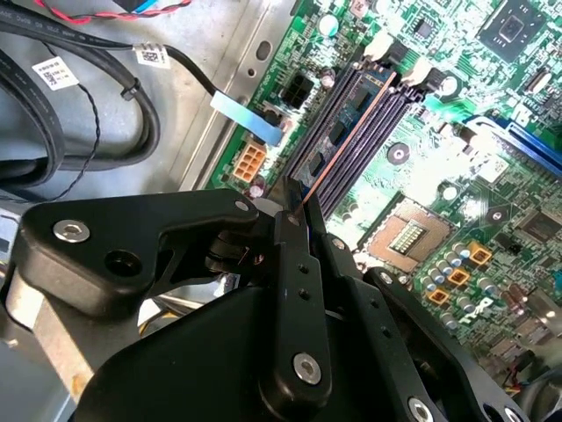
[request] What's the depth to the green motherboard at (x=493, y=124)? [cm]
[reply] 16.2 cm
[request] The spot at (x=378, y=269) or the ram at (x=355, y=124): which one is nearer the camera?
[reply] The spot at (x=378, y=269)
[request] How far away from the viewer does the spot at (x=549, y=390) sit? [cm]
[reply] 19.3 cm
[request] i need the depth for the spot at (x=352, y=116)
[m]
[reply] 0.168 m
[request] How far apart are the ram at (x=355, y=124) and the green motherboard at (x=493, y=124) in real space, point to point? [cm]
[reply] 6.4 cm
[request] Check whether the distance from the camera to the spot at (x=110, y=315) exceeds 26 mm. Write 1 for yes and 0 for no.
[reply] 1
